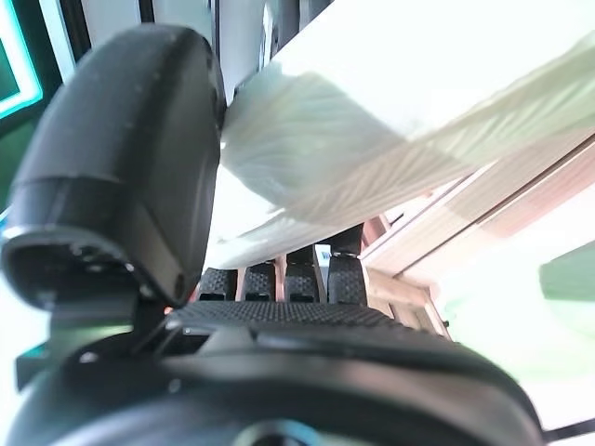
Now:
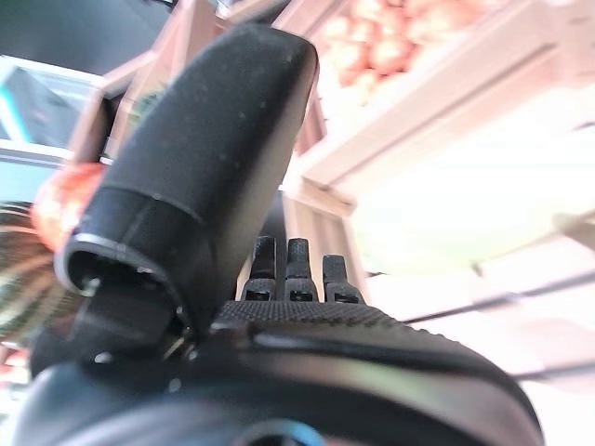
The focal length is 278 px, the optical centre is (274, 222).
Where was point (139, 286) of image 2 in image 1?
on the gripper
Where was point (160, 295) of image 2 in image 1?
on the gripper
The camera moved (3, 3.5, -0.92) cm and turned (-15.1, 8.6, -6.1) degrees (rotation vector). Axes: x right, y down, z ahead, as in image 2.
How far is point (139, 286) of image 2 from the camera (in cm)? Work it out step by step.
Same point in image 1: it moves with the camera, so can't triangulate
Estimated depth ~ 5.5 cm
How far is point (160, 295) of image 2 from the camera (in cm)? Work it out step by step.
Same point in image 1: it moves with the camera, so can't triangulate
Estimated depth ~ 5.5 cm
